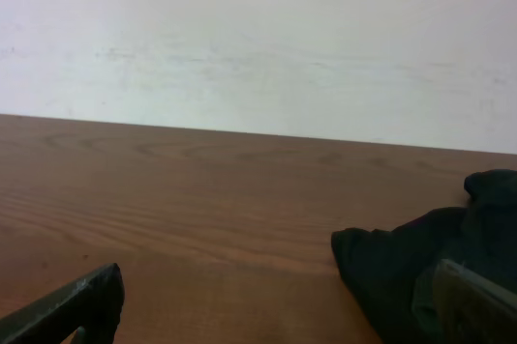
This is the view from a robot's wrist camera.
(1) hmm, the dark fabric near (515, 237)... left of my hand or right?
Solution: I'm going with right.
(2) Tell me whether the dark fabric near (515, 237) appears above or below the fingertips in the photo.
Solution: The dark fabric near (515, 237) appears above the fingertips in the photo.
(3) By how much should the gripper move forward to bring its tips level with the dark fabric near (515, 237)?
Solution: Roughly 17.6 centimeters.
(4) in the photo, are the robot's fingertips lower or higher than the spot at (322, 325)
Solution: The robot's fingertips are higher in the photo.
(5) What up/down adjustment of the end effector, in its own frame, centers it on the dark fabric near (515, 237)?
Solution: It's 11.0 centimeters down.
